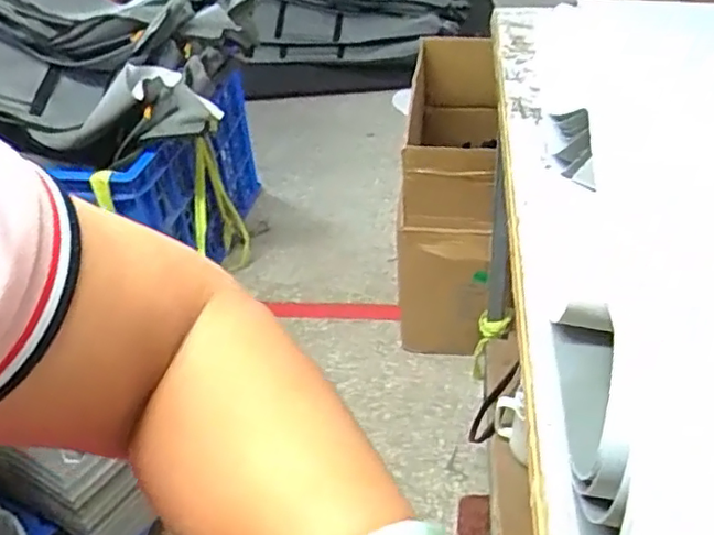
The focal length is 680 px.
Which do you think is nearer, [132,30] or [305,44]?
[132,30]

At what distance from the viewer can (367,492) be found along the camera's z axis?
243 mm

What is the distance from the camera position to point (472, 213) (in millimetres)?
1192

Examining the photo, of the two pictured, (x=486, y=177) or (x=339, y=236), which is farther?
(x=339, y=236)

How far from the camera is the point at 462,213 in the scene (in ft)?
3.92

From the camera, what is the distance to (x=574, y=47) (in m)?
0.94

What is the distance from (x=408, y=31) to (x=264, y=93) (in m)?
0.64

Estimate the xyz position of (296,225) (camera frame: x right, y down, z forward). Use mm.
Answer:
(-160, -114, 1827)

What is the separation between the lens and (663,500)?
125.4cm

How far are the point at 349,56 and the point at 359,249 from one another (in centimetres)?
107.6

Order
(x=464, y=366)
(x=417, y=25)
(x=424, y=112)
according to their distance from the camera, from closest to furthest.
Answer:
(x=464, y=366), (x=424, y=112), (x=417, y=25)

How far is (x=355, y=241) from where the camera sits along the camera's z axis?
173.3 cm

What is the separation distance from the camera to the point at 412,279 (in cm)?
131.4

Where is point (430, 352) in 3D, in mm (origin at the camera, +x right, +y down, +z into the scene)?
(156, 182, 1433)

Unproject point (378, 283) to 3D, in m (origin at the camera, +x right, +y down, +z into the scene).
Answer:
(0.052, 0.038, 1.615)

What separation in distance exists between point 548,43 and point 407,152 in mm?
307

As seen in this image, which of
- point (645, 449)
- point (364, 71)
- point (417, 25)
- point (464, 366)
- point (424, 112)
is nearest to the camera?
point (645, 449)

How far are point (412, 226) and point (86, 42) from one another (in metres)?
0.74

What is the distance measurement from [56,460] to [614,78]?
93.5 centimetres

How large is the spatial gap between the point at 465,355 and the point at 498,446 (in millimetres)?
351

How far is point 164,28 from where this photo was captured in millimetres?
1303

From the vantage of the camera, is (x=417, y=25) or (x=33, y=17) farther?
(x=417, y=25)

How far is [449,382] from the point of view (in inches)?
53.22
